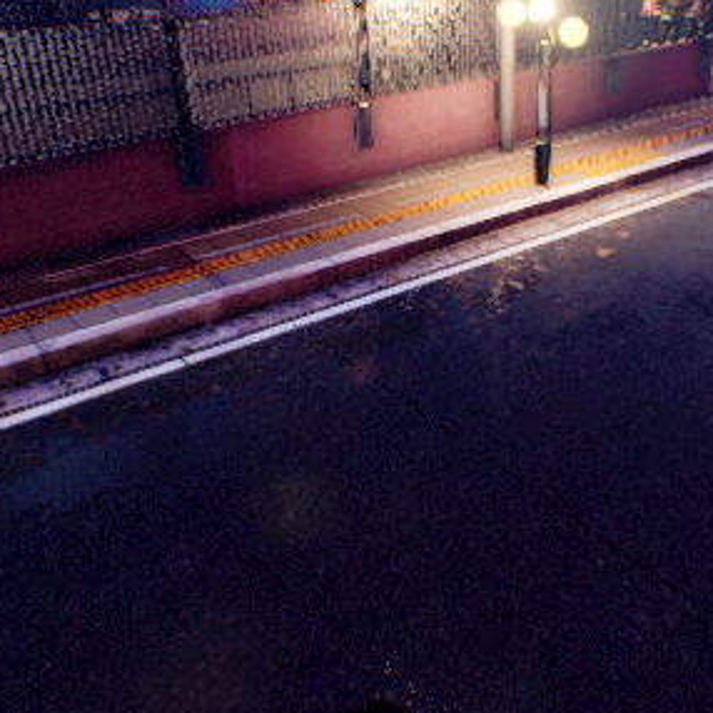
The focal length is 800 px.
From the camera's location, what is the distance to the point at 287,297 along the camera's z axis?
25.0ft

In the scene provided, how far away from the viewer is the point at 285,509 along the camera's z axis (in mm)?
4939

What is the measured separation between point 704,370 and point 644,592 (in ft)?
7.95

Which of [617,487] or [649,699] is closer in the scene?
[649,699]

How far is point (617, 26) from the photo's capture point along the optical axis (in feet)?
37.1

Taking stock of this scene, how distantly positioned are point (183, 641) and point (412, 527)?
54.2 inches

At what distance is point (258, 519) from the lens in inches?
192

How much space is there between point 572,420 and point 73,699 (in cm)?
342

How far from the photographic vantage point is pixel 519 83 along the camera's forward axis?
1094 centimetres

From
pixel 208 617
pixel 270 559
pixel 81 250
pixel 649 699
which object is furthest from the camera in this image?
pixel 81 250

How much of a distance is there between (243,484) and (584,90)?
914 centimetres

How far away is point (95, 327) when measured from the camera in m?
6.92

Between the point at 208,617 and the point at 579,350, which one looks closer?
the point at 208,617

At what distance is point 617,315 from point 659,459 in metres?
2.10

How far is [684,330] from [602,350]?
797mm

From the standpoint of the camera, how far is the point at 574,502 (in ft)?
15.6

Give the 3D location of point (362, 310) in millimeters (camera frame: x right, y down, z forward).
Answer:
(76, -444, 7317)

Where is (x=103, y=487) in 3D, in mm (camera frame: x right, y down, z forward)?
(-1601, 815, 5296)

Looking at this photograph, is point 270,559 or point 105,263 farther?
point 105,263

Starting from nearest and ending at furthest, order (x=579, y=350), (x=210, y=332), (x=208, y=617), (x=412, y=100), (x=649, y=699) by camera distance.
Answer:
(x=649, y=699)
(x=208, y=617)
(x=579, y=350)
(x=210, y=332)
(x=412, y=100)

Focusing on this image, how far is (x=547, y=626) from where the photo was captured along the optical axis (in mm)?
3983

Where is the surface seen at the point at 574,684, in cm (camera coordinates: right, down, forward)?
(100, 147, 369)

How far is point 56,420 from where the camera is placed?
6065mm
